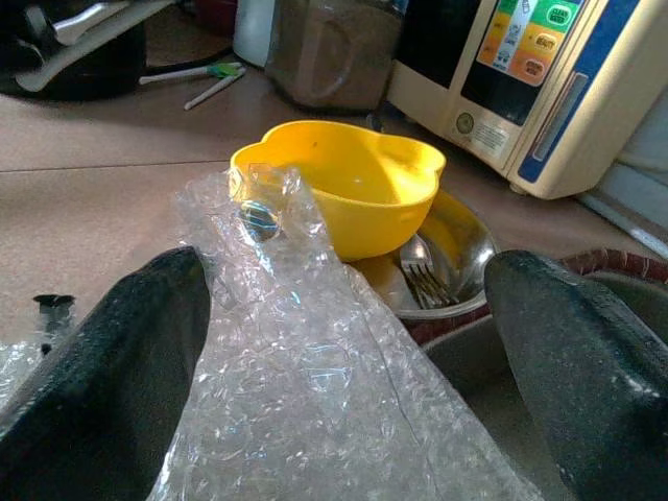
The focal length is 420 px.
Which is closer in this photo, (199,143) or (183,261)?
(183,261)

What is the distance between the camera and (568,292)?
0.071 metres

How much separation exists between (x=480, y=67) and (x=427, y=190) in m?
0.174

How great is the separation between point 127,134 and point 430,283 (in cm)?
26.0

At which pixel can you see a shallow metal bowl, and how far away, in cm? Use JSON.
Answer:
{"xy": [466, 245], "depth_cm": 27.4}

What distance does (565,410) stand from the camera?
69 millimetres

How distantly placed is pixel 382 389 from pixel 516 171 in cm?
29.4

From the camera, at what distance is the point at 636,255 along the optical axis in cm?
35.0

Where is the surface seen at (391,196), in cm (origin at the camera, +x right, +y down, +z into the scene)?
(4.0, -3.4, 28.6)

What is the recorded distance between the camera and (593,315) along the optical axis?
0.065 metres

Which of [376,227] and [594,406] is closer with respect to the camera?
[594,406]

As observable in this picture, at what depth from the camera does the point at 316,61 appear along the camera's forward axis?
401 millimetres

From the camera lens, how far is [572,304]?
0.225 ft

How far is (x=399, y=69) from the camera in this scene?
442 millimetres

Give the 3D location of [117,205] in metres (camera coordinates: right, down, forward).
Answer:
(-0.135, -0.026, 0.259)

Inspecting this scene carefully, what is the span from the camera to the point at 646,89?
1.034ft

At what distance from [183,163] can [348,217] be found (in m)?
0.167

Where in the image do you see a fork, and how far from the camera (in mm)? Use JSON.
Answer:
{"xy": [426, 267], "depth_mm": 274}
